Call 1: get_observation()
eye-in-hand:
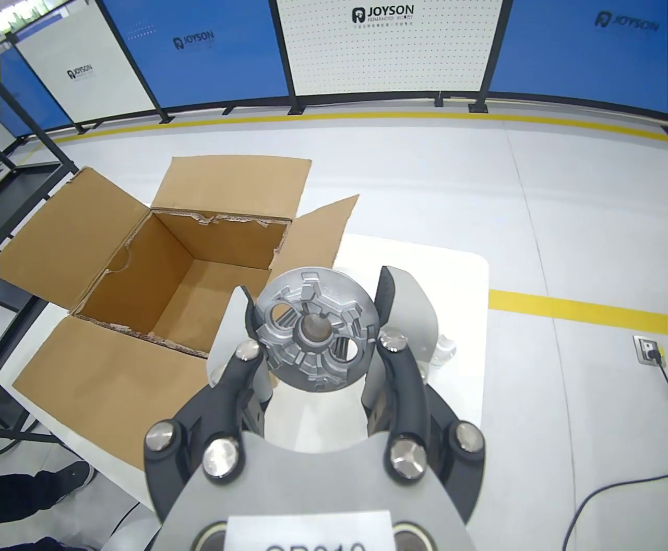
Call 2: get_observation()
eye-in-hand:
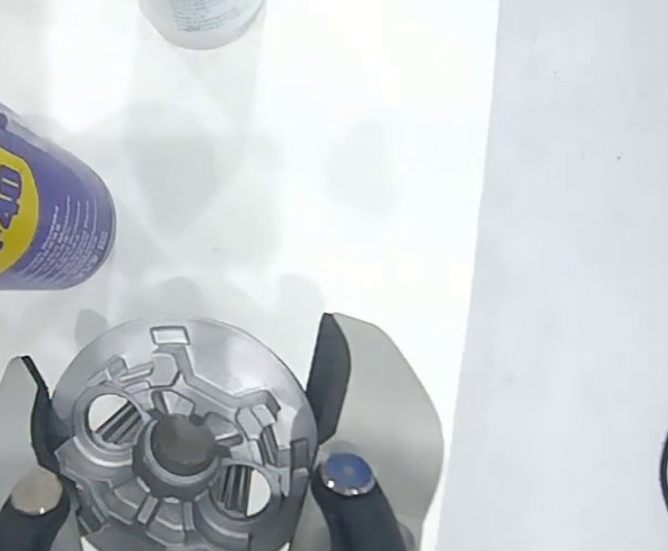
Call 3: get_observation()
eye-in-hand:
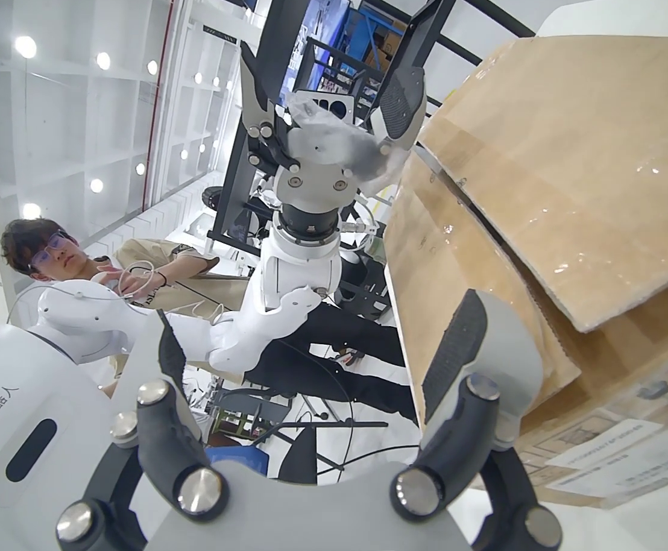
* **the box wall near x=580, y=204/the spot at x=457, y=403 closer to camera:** the spot at x=457, y=403
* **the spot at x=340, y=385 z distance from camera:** 1.0 metres
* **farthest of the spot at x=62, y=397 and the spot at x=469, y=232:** the spot at x=62, y=397
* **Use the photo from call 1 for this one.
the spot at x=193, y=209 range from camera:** 0.4 metres
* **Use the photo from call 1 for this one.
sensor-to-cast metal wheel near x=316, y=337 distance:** 0.1 metres
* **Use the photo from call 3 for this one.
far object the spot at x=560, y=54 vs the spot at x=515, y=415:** the spot at x=560, y=54
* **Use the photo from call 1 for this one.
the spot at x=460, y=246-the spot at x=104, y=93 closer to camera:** the spot at x=460, y=246
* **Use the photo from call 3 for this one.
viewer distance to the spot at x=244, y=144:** 0.7 metres
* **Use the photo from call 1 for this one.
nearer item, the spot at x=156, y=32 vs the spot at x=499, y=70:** the spot at x=499, y=70
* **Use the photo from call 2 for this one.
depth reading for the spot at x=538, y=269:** 0.8 metres
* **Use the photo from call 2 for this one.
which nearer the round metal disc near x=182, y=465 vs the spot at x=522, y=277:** the round metal disc near x=182, y=465
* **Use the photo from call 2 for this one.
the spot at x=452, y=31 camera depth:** 0.2 metres
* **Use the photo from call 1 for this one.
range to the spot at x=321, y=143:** 1.9 metres
